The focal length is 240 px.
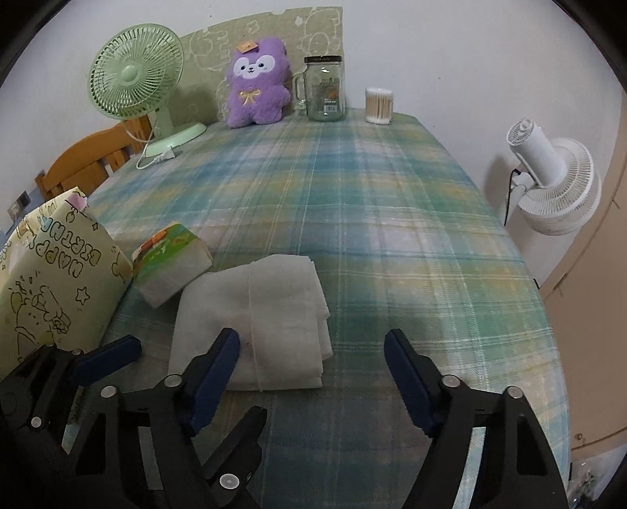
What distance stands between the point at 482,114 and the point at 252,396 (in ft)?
2.398

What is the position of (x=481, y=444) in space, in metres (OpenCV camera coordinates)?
(0.092, 0.095, 0.080)

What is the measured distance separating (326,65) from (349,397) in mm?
491

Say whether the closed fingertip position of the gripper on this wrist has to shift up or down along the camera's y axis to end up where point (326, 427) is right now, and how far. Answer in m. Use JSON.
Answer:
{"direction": "down", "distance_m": 0.042}

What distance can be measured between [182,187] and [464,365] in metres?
0.351

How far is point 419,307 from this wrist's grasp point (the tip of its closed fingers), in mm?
70

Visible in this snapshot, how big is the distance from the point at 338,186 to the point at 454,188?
138mm

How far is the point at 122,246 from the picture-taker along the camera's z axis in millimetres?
208

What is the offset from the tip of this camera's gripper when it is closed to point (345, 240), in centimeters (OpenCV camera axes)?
(2.5, -5.9, 5.6)

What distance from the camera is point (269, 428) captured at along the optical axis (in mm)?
102

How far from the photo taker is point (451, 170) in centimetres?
26.4

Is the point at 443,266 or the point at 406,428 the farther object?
the point at 443,266

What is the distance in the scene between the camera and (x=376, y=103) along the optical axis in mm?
370

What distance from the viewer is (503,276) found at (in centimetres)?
15.0

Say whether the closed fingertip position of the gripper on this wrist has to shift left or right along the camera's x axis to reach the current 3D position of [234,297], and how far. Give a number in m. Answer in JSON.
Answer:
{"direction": "left", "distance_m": 0.043}

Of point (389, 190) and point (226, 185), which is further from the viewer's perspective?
point (226, 185)

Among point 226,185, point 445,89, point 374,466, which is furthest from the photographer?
point 445,89

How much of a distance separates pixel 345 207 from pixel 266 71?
394 millimetres

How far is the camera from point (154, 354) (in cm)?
13.0

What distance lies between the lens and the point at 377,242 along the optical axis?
18.2cm

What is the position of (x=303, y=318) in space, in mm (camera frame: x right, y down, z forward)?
(-4, 24, 118)

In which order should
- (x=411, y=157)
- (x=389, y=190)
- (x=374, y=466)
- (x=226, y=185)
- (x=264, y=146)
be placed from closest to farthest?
(x=374, y=466), (x=389, y=190), (x=226, y=185), (x=411, y=157), (x=264, y=146)

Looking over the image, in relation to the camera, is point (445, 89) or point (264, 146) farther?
point (445, 89)

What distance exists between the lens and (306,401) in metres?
0.112

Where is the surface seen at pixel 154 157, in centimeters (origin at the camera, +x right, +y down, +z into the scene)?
(-34.4, -24.6, 40.5)

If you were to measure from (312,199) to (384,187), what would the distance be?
3.03 inches

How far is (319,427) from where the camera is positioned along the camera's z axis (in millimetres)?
102
